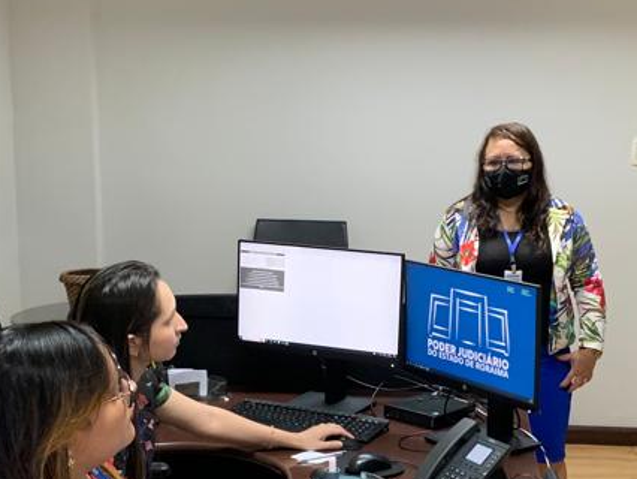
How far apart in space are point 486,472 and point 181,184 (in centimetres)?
308

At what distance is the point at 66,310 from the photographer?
4907 mm

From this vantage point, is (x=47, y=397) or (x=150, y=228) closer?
(x=47, y=397)

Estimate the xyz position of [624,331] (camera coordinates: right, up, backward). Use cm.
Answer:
(138, -41, -498)

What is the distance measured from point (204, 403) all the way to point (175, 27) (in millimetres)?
2529

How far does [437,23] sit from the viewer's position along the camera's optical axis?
4928 mm

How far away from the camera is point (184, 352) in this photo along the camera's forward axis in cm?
320

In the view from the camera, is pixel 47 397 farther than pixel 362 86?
No

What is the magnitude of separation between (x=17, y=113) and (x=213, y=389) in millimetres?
2421

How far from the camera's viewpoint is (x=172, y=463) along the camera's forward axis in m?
2.95

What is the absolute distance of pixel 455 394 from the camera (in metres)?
2.95

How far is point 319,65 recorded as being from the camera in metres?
4.98

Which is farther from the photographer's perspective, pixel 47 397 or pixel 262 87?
pixel 262 87

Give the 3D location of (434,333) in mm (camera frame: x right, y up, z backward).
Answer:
(279, -225, -2691)

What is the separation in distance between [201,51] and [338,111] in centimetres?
65

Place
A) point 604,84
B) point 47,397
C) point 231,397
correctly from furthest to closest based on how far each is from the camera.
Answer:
point 604,84, point 231,397, point 47,397

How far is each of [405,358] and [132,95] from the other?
2642 millimetres

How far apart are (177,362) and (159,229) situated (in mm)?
1950

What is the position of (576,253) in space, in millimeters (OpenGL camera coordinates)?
(771, -43, -3331)

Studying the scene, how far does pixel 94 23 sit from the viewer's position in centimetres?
502

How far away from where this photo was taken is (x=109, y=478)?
6.04ft

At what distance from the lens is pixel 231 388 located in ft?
10.4

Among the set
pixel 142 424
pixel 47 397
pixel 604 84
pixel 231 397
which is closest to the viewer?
pixel 47 397
